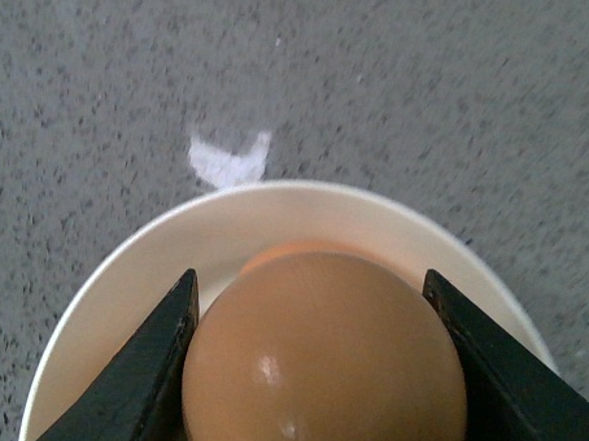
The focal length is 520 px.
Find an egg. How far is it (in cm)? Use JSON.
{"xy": [323, 370], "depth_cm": 6.9}
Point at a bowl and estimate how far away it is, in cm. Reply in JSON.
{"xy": [210, 234], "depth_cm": 13.4}
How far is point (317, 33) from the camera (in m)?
0.22
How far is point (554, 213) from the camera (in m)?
0.18
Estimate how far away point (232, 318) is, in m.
0.07
